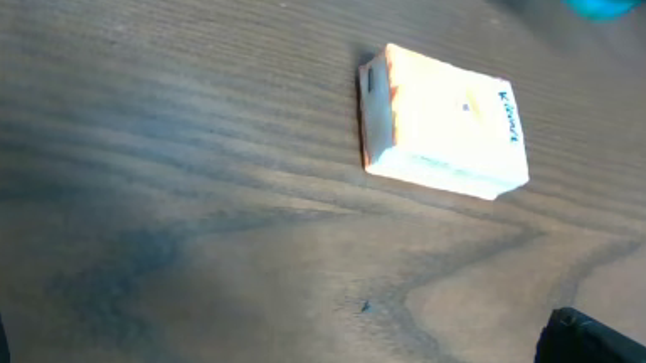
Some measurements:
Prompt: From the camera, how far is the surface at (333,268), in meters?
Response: 0.210m or so.

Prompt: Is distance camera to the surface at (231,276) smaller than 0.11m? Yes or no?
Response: No

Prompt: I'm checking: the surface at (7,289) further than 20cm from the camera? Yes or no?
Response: No

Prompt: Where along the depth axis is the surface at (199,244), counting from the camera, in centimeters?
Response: Approximately 18.4cm.

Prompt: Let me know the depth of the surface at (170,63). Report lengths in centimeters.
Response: Its depth is about 20.2cm.

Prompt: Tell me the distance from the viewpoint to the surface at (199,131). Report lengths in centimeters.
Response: I'd estimate 19.8cm.

